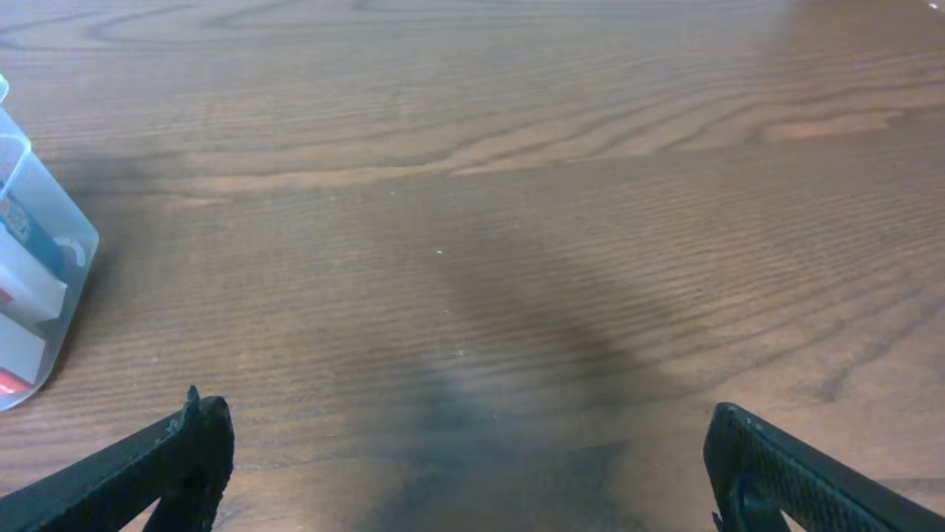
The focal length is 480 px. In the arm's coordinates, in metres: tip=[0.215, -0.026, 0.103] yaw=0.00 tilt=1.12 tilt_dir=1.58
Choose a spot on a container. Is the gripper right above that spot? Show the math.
Container: at (47, 231)
Going straight down, the gripper lands: below the image
Gap right in the image ≈ -0.213 m
Gap up in the image ≈ 0.130 m
Image right, in the arm's axes = (cos(yaw), sin(yaw)) = (cos(0.00), sin(0.00)) = (1.000, 0.000)
Image up, in the arm's axes = (-sin(yaw), cos(yaw)) = (0.000, 1.000)
Move = gap right × image right + gap up × image up = -0.213 × (1.000, 0.000) + 0.130 × (0.000, 1.000) = (-0.213, 0.130) m
New position = tip + move = (0.215, -0.026) + (-0.213, 0.130) = (0.002, 0.104) m
Distance to move = √((-0.213)² + 0.130²) = 0.250 m
Lined up (within 0.02 m)? 0.250 ≥ 0.02, so no
